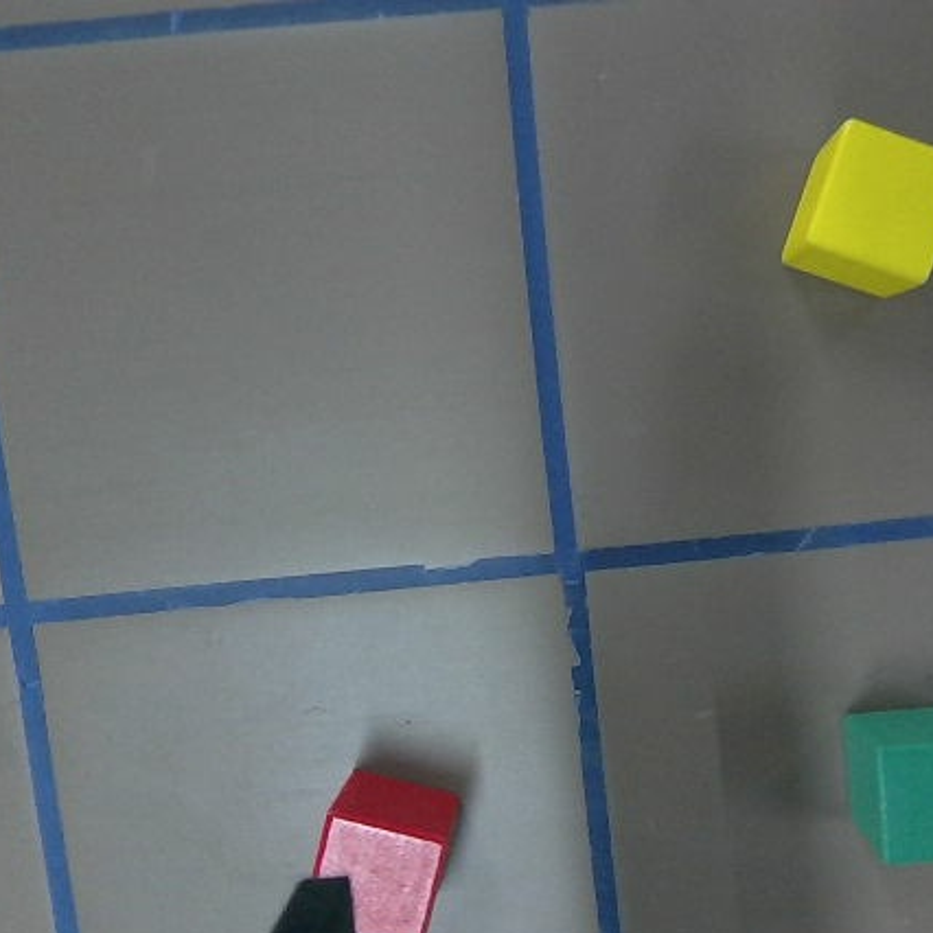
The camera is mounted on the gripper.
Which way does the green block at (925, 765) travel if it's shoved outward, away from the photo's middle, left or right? right
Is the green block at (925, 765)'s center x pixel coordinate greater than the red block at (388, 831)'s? yes
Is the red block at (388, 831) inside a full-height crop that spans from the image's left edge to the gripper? yes
